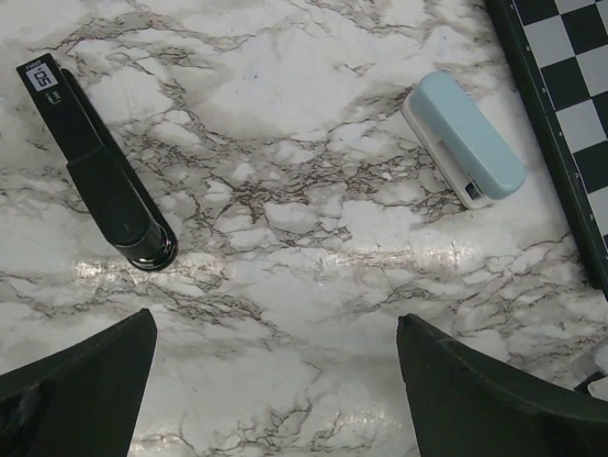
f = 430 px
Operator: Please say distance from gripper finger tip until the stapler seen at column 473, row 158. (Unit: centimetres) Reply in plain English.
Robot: Straight-line range from the fingertips to the stapler seen at column 473, row 158: 22.5 centimetres.
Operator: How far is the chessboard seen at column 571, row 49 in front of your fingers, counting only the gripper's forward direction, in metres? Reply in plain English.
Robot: The forward distance from the fingertips along the gripper's axis to the chessboard seen at column 571, row 49 is 0.275 metres.
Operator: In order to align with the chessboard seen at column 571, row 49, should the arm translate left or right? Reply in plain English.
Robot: Aligning the TCP with the chessboard seen at column 571, row 49 requires a shift to the right.
